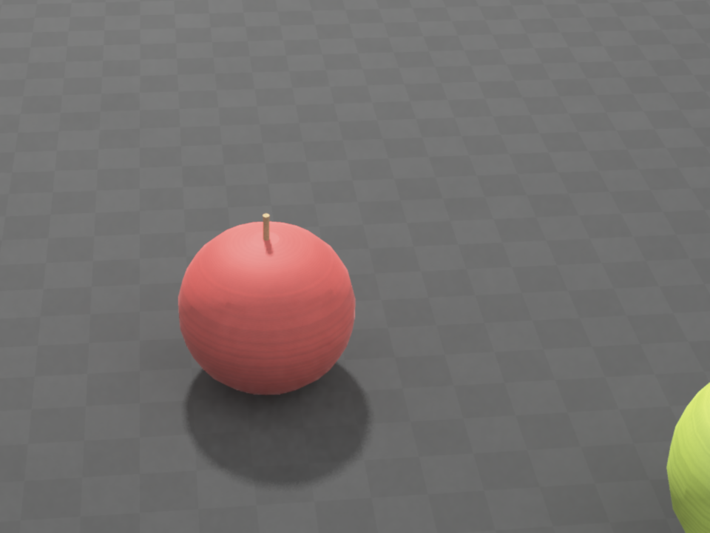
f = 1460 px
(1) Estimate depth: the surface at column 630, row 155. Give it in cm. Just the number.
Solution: 73.5
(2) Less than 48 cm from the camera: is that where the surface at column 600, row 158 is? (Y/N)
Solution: N
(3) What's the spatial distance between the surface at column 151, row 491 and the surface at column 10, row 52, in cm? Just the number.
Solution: 37.8
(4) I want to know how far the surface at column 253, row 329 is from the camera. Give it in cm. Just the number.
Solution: 52.8
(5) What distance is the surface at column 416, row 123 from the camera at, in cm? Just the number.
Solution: 75.8
